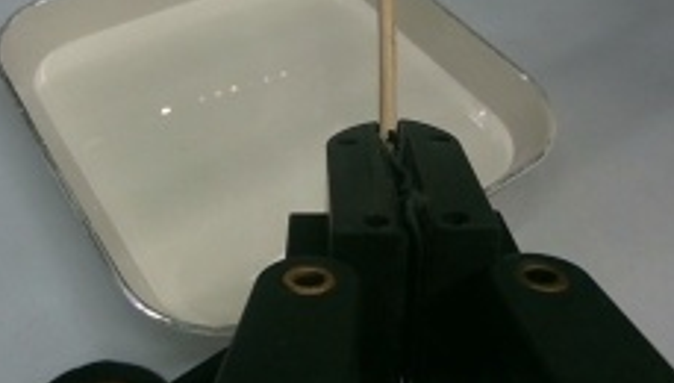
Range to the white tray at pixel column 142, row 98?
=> 22.3 cm
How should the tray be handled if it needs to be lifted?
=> It should be grasped securely by its raised rim and kept level.
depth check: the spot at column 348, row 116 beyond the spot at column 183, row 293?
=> Yes
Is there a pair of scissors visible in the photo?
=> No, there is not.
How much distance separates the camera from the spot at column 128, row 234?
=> 19.0 cm
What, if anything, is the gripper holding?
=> The gripper is holding a thin, light-brown stick that appears to be wooden.
